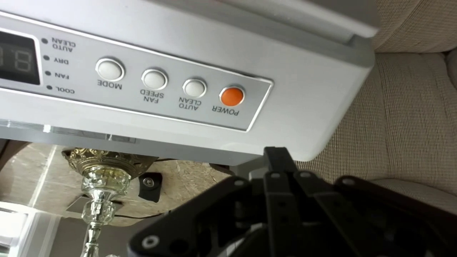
Input: check: width of the orange power button < 4 cm? Answer yes or no.
Output: yes
Input: How far off is the display from whoever took this picture?
Output: 14.3 cm
